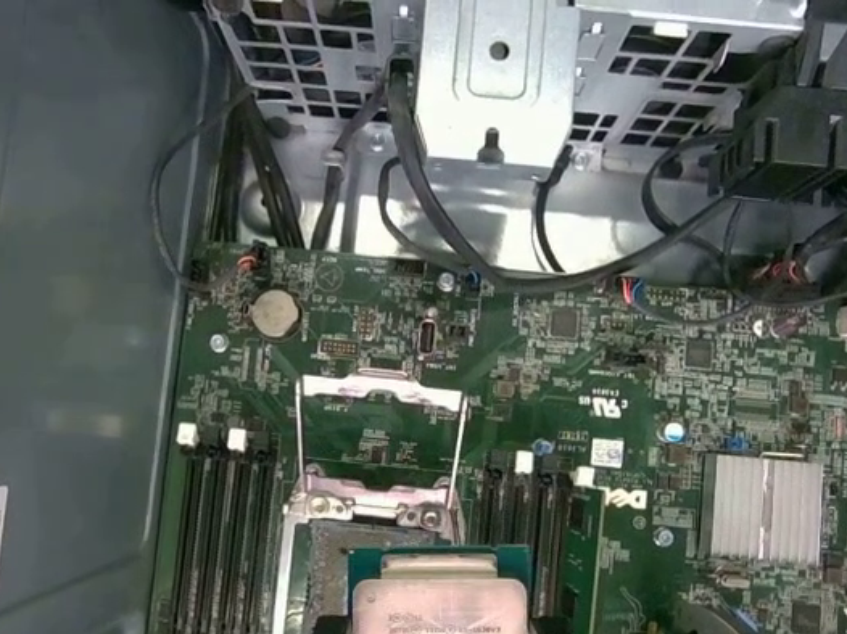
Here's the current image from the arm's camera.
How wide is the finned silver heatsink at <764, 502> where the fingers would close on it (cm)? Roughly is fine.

5 cm

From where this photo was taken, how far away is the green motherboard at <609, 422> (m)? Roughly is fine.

0.27 m

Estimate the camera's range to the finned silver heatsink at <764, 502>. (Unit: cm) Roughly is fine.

26 cm

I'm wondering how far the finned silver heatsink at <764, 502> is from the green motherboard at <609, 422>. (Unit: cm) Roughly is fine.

7 cm

